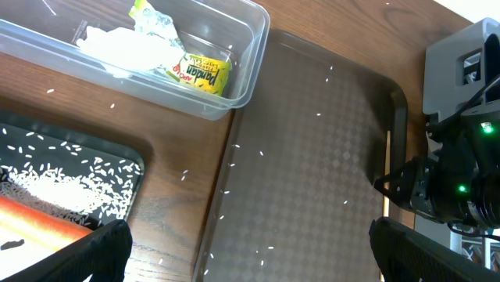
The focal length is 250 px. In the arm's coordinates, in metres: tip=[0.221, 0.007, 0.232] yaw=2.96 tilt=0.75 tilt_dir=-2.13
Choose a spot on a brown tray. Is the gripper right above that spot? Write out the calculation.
Brown tray: pixel (325, 108)
Going straight down, the gripper lands at: (188, 209)
Gap right in the picture ≈ 0.204 m
Gap up in the picture ≈ 0.157 m
Picture right, in the arm's axes = (cos(yaw), sin(yaw)) = (cos(2.96), sin(2.96)) = (-0.984, 0.181)
Picture up, in the arm's axes = (-sin(yaw), cos(yaw)) = (-0.181, -0.984)
Move = gap right × picture right + gap up × picture up = 0.204 × (-0.984, 0.181) + 0.157 × (-0.181, -0.984) = (-0.229, -0.118) m
Goal = tip + move = (0.221, 0.007) + (-0.229, -0.118) = (-0.008, -0.111) m
Length of the move = √((-0.229)² + (-0.118)²) = 0.258 m
Lined up (within 0.02 m)? 0.258 ≥ 0.02, so no
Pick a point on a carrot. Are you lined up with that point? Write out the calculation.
Carrot: pixel (51, 231)
Going straight down, the gripper lands at: (188, 209)
Gap right in the picture ≈ -0.133 m
Gap up in the picture ≈ -0.021 m
Picture right, in the arm's axes = (cos(yaw), sin(yaw)) = (cos(2.96), sin(2.96)) = (-0.984, 0.181)
Picture up, in the arm's axes = (-sin(yaw), cos(yaw)) = (-0.181, -0.984)
Move = gap right × picture right + gap up × picture up = -0.133 × (-0.984, 0.181) + (-0.021) × (-0.181, -0.984) = (0.135, -0.003) m
Goal = tip + move = (0.221, 0.007) + (0.135, -0.003) = (0.356, 0.004) m
Length of the move = √(0.135² + (-0.003)²) = 0.135 m
Lined up (within 0.02 m)? 0.135 ≥ 0.02, so no
